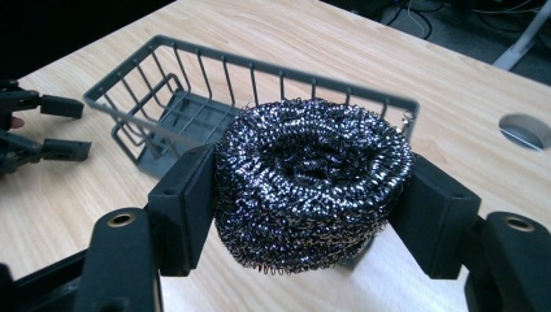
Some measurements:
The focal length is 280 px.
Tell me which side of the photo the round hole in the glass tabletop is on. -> The right side, but the tabletop is wood-grain, not glass.
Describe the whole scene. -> A gripper with black fingers holds a shiny metal scourer above a light wood-grain table. Behind it sits a grey wire basket, and the dark fingers of another gripper reach in from the left. Some cables are visible on the floor beyond the table.
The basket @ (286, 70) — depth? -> around 21.7 cm
